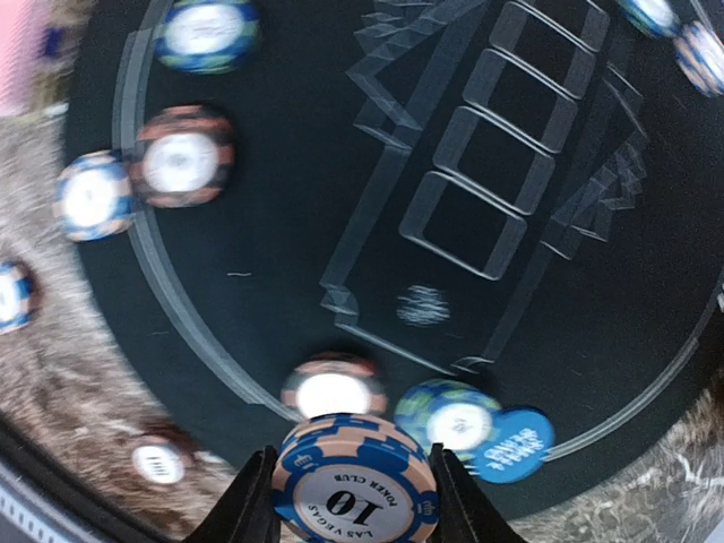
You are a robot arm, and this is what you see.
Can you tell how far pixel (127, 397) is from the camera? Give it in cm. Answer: Somewhere near 18.3 centimeters.
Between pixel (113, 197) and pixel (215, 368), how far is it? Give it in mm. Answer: Around 95 millimeters, point to point.
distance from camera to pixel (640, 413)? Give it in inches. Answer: About 7.6 inches.
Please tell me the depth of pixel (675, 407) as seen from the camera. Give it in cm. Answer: The camera is 19.3 centimeters from pixel (675, 407).
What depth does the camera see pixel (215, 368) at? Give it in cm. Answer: It's about 17.9 centimeters away.
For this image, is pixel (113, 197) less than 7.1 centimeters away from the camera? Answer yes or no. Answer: no
